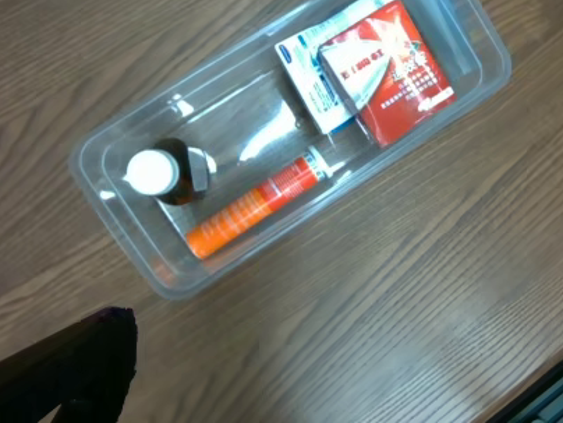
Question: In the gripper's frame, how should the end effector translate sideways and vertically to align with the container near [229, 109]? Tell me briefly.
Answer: It's 11.2 centimeters to the left and 5.8 centimeters down.

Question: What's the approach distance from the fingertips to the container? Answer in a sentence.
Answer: The container lies ahead of the gripper tips, along the gripper axis, by 32.9 centimeters.

